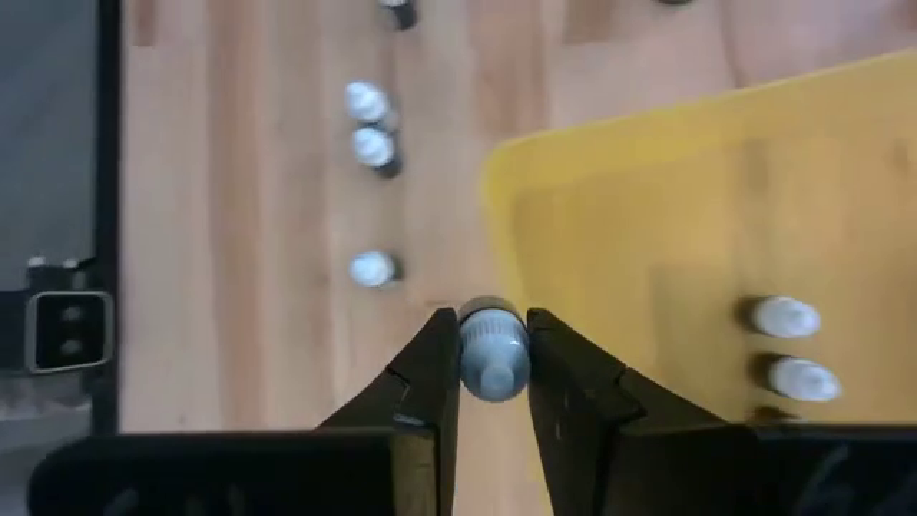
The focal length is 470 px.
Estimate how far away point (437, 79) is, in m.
0.275
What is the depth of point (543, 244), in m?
0.256
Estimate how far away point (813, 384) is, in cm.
19.0
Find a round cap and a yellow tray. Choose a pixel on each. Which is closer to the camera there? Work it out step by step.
Round cap: at (784, 317), depth ~ 19.6 cm
Yellow tray: at (682, 208), depth ~ 24.7 cm
Compare the depths: 19.6 < 24.7
Closer: round cap
